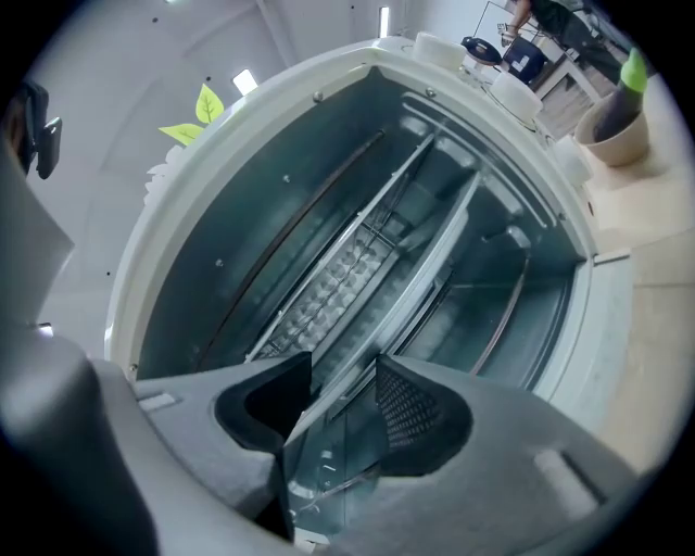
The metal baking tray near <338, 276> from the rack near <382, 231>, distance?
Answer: Roughly 11.5cm.
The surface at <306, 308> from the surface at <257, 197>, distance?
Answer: Roughly 24.1cm.
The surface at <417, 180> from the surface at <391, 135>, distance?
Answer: Roughly 5.1cm.
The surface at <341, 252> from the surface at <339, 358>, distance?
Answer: Roughly 19.9cm.
